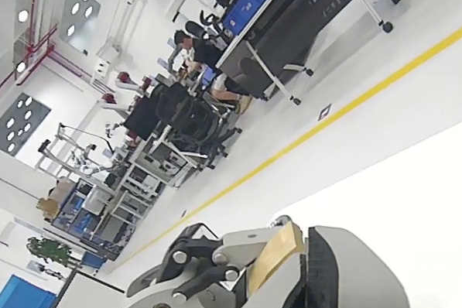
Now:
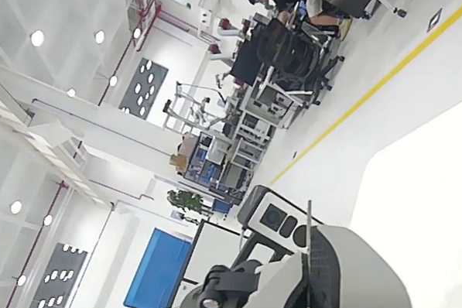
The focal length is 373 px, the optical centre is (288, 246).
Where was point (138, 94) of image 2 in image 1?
[9, 129]
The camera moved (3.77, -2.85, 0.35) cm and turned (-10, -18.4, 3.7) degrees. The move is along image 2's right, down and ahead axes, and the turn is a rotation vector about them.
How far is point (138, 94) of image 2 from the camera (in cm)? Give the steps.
In image 1: (9, 129)
Lens distortion: too large to triangulate
Depth by eye ≈ 701.6 cm
